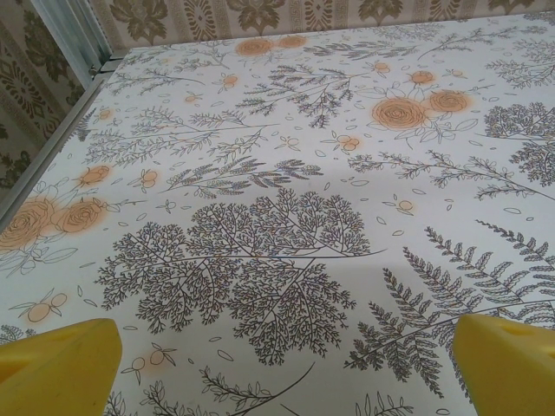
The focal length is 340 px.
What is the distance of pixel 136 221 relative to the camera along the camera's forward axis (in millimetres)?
218

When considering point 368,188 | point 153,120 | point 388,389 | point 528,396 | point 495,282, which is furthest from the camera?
point 153,120

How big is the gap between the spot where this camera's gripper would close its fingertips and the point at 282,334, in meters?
0.073

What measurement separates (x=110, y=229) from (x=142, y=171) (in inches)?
2.09

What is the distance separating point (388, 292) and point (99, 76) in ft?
1.303

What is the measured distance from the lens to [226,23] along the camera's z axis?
40.8 cm

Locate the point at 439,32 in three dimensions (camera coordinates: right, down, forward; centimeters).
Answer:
(15.9, -17.7, 33.5)

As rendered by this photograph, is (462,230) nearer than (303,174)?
Yes

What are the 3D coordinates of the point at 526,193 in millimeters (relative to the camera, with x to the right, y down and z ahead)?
(146, -9, 199)

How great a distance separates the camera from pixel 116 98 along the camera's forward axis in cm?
32.0

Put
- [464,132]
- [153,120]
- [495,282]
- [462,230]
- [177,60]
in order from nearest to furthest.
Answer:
[495,282] → [462,230] → [464,132] → [153,120] → [177,60]

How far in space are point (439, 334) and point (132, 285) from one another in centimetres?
16.0

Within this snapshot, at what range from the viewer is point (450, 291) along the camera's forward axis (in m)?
0.166

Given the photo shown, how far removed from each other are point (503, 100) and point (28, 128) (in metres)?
0.443

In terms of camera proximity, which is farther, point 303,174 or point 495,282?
point 303,174

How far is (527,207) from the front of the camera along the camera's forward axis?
192 millimetres

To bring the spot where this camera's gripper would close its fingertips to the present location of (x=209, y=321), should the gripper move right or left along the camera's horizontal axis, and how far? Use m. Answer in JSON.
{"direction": "left", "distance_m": 0.038}

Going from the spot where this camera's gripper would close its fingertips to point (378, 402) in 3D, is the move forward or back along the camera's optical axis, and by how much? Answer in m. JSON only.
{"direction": "forward", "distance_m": 0.046}

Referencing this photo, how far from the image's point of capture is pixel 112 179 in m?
0.246

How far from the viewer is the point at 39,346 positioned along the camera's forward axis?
0.074m

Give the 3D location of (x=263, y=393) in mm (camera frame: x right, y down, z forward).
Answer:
(-8, 81, 146)

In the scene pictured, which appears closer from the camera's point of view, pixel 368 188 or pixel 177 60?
pixel 368 188

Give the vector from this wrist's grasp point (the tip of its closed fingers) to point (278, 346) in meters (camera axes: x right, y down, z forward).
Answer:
(-0.003, 0.030, 0.065)

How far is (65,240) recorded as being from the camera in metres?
0.214

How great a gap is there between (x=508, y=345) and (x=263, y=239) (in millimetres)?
140

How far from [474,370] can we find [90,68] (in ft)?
1.611

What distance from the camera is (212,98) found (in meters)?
0.302
